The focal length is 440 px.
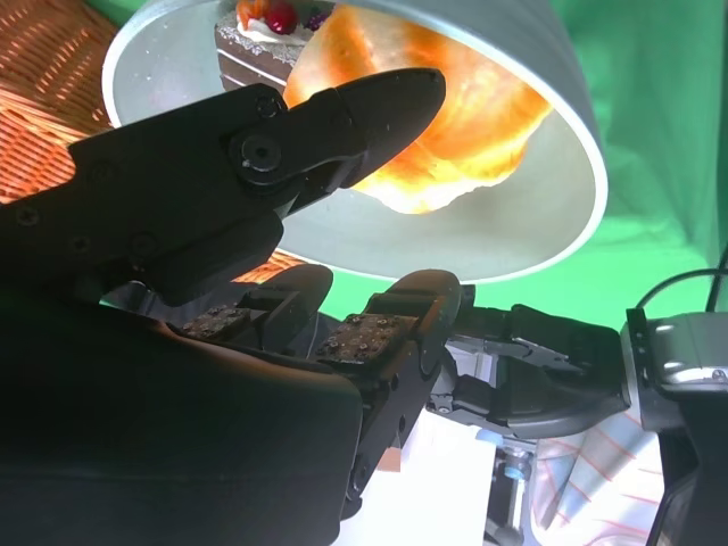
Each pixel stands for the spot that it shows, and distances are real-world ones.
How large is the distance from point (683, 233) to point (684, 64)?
16.8 cm

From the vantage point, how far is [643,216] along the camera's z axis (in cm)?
32.0

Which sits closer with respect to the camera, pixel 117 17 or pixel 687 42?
pixel 687 42

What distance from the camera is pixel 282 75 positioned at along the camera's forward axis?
192 millimetres

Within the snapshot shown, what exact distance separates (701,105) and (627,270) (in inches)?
8.34

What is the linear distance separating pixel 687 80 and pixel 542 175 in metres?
0.084

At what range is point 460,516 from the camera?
222.7cm

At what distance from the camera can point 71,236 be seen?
0.205ft

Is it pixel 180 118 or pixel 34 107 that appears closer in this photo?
pixel 180 118

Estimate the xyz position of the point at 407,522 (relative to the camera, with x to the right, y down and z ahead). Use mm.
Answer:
(205, 1346, 2362)

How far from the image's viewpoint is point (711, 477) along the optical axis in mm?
221

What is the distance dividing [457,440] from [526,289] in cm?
209.6

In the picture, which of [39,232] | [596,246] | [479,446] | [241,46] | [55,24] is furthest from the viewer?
[479,446]

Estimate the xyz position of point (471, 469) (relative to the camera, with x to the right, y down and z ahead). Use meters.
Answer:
(0.528, 1.023, 2.285)

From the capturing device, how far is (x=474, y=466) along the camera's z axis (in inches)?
89.75

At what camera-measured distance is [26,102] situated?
202 millimetres

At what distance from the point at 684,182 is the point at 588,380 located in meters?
0.139

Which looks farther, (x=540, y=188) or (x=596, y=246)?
(x=596, y=246)

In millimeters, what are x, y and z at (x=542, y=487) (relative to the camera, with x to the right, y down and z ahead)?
(298, 372, 759)

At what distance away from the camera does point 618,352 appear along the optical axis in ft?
0.891

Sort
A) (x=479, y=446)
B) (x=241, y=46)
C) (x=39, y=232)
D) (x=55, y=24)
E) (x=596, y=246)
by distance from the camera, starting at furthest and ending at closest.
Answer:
(x=479, y=446) > (x=596, y=246) > (x=55, y=24) > (x=241, y=46) > (x=39, y=232)

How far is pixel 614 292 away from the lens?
0.455m

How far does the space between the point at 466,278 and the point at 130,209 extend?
205mm
